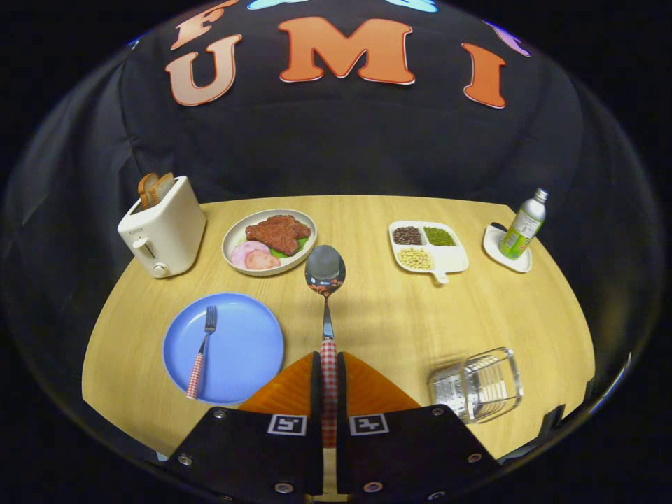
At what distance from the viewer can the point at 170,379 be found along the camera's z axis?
0.756 feet

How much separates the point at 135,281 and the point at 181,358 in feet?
0.946

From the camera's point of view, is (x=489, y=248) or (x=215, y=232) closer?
(x=489, y=248)

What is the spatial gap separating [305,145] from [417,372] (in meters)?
0.654

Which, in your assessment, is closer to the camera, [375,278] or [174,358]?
[174,358]

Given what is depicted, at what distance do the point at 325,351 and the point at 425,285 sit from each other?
0.947 ft

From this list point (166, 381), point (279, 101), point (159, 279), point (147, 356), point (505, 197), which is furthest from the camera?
point (505, 197)

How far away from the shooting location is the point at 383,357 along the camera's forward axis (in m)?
0.280

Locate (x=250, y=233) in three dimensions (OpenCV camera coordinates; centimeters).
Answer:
(-17.9, -4.6, 46.0)

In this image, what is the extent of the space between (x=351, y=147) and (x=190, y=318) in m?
0.603

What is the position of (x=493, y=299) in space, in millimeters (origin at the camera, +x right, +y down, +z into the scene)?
(286, 95, 335)

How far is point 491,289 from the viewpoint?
35.2 centimetres

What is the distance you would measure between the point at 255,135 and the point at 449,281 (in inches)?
25.73

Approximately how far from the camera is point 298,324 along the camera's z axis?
12.81 inches

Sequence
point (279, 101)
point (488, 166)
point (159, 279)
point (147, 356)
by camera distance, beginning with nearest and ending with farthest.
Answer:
point (147, 356)
point (159, 279)
point (279, 101)
point (488, 166)

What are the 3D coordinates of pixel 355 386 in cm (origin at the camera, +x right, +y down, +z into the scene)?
(1.0, 7.4, 9.3)

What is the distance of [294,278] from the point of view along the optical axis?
1.300 feet

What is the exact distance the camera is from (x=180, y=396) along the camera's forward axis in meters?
0.213

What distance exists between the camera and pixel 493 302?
33.2cm

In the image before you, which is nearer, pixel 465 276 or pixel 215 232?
pixel 465 276

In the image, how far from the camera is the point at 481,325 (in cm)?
30.1

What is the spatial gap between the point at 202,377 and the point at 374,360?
0.249 meters

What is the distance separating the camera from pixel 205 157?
2.047 feet
